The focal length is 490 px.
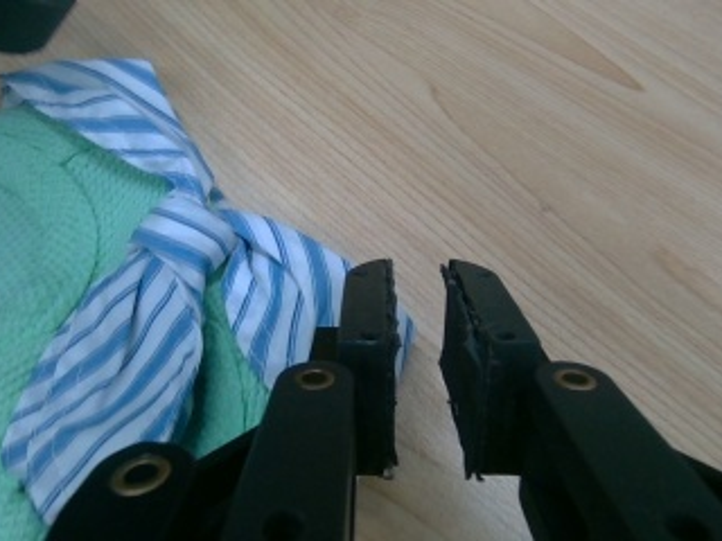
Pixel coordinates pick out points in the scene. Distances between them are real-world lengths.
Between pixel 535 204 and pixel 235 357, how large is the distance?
10.3cm

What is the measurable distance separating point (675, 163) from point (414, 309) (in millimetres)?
102

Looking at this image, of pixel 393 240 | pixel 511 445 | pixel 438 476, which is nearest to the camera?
pixel 511 445

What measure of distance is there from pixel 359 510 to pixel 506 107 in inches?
5.29

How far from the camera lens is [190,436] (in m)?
0.103

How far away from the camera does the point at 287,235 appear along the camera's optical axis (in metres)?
0.114

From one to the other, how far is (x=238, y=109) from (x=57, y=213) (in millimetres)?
64

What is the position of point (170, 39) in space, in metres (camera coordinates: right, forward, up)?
(-0.068, 0.177, 0.083)

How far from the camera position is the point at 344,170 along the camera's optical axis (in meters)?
0.158

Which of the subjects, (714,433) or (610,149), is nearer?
(714,433)

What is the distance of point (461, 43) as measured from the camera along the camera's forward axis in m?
0.176

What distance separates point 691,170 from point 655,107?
2.6 centimetres

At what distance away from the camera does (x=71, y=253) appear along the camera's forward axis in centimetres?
13.9

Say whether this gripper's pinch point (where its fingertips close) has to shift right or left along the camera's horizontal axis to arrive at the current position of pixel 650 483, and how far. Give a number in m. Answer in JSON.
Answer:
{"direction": "right", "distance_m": 0.018}

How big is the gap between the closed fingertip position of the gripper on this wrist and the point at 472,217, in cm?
5.1

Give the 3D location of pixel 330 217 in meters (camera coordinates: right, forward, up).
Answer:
(-0.009, 0.152, 0.016)

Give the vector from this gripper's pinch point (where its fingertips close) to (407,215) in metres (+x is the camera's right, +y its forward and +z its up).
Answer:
(0.002, 0.040, 0.024)

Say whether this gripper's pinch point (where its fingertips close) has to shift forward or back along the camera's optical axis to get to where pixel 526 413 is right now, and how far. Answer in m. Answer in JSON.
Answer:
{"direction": "back", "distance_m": 0.040}

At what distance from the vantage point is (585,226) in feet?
0.494

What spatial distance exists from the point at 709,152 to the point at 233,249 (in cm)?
15.8

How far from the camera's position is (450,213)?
0.152m

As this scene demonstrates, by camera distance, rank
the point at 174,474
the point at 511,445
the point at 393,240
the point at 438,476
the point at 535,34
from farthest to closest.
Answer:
the point at 535,34 → the point at 393,240 → the point at 438,476 → the point at 511,445 → the point at 174,474

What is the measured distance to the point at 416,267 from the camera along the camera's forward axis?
14.6 centimetres

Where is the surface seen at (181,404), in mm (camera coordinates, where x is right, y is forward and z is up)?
(-34, 95, -26)

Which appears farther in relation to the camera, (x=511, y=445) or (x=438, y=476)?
(x=438, y=476)

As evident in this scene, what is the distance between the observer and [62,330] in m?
0.108
